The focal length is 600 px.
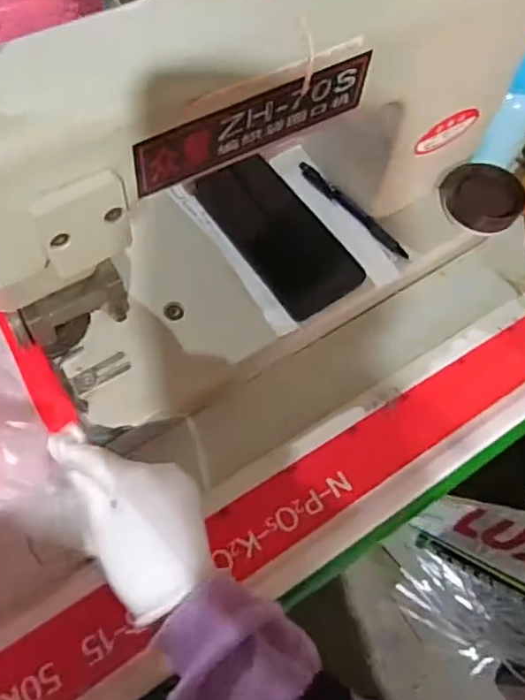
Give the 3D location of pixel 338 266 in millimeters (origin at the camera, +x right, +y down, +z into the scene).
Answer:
(70, -82, 571)

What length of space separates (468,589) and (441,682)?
15.4 cm

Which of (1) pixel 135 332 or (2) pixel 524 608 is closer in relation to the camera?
(1) pixel 135 332

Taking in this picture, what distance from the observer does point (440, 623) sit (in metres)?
1.115

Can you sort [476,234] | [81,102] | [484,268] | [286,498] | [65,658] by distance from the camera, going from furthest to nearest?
[484,268], [476,234], [286,498], [65,658], [81,102]

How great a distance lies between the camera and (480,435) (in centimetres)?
53.8

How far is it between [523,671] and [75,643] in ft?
2.759

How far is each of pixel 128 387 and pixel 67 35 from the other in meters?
0.267

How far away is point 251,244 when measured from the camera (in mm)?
608

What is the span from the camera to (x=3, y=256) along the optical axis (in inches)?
12.67

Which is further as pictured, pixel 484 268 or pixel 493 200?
pixel 484 268

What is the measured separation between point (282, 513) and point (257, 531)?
2.4 cm

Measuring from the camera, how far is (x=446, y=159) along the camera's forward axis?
0.561 meters

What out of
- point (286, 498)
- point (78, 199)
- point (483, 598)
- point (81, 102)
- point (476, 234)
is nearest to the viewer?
point (81, 102)

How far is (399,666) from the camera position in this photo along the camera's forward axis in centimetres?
105.9

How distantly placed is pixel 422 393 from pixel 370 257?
0.126 meters

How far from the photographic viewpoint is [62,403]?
45.4cm

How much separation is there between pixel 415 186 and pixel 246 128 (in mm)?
257

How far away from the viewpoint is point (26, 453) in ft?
1.322

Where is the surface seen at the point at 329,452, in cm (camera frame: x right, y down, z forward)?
(5.3, 8.1, 51.7)

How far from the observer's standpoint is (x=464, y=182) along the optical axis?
55.7 cm

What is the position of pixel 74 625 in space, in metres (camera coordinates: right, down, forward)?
(-0.137, 0.196, 0.450)

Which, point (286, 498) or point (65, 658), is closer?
point (65, 658)
